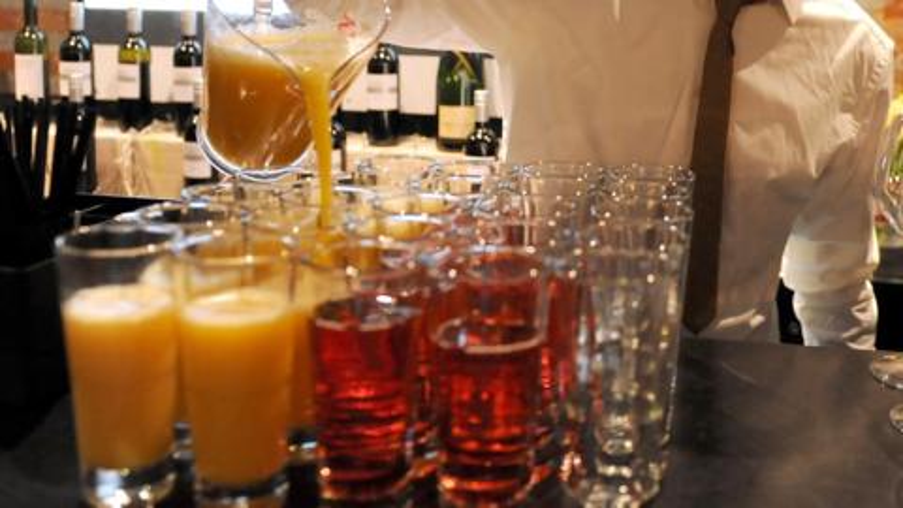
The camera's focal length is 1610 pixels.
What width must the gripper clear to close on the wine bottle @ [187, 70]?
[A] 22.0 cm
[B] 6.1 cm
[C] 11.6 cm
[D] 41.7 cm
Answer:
[B] 6.1 cm
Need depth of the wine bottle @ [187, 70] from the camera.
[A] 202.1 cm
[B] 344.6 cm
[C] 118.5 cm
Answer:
[B] 344.6 cm
